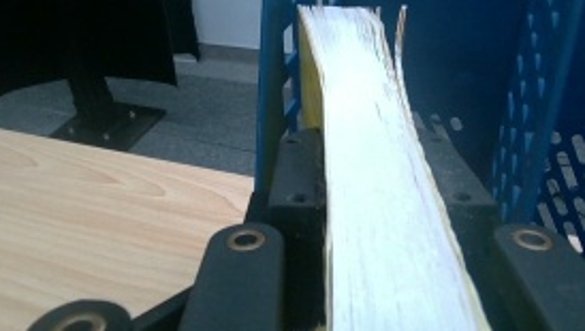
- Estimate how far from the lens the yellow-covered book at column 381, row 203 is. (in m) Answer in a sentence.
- The distance from the camera to the yellow-covered book at column 381, row 203 comes out to 0.081 m.
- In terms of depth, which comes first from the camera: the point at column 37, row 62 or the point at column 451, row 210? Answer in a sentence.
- For the point at column 37, row 62 versus the point at column 451, row 210, closer to the camera is the point at column 451, row 210.
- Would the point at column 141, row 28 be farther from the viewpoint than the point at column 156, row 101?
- Nope.
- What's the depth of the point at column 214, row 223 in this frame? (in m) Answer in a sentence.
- Along the camera's viewing axis, the point at column 214, row 223 is 0.385 m out.
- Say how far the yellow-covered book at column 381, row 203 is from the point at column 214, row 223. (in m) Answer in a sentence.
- A string stretched from the yellow-covered book at column 381, row 203 to the point at column 214, row 223 would measure 0.317 m.
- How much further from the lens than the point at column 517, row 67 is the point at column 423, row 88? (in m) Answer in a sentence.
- The point at column 423, row 88 is more remote from the camera than the point at column 517, row 67 by 0.045 m.
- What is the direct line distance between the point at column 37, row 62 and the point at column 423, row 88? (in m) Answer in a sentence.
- Measured in 3D, the distance from the point at column 37, row 62 to the point at column 423, row 88 is 1.551 m.
